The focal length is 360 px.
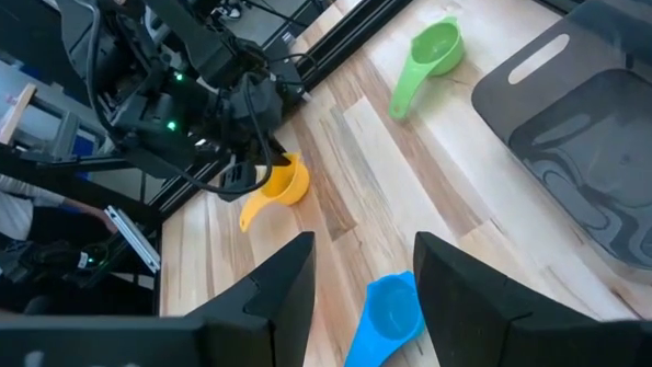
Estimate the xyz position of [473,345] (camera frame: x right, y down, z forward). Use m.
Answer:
(0.029, 0.032, 0.068)

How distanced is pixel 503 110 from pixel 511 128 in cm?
3.3

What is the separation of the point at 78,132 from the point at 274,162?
3.22 meters

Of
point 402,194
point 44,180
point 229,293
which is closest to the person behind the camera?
point 229,293

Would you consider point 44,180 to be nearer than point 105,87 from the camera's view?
No

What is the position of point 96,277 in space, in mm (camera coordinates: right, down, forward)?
(-521, 215, 809)

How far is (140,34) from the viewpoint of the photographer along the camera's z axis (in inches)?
14.03

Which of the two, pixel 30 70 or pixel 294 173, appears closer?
pixel 294 173

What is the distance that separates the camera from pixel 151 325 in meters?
0.03

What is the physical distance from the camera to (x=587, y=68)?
12.96 inches

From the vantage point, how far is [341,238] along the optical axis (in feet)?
1.45

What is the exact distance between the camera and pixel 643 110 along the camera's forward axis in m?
0.30

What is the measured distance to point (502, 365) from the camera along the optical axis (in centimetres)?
5.9

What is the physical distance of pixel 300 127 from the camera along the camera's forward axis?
23.38 inches

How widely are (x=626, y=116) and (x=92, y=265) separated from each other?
3.213 ft

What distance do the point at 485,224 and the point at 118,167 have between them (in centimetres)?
59.6

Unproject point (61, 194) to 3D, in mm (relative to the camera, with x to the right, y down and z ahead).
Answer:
(-462, 19, 626)

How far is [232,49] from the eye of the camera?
0.54m

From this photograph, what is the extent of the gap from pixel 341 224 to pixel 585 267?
0.843 ft

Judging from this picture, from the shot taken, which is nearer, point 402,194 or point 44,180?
point 402,194

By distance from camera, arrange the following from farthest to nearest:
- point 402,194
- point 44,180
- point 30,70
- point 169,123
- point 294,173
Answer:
point 30,70
point 44,180
point 294,173
point 402,194
point 169,123

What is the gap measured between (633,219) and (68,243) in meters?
0.99

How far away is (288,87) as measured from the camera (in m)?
0.62
